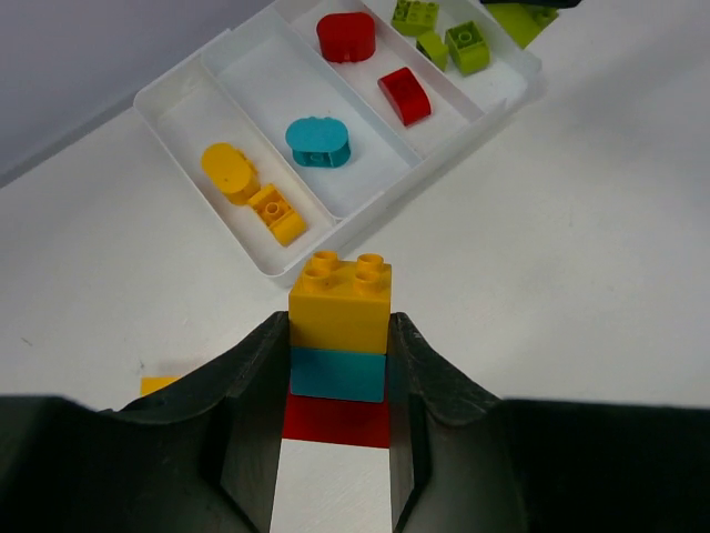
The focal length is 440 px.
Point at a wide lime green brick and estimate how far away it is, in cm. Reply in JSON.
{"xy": [467, 44], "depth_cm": 45.3}
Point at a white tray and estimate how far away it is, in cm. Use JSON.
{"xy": [262, 77], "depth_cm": 49.2}
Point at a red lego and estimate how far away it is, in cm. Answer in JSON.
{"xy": [314, 419], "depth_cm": 14.8}
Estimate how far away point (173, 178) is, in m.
0.475
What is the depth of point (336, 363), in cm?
13.8
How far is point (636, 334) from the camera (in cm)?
37.7
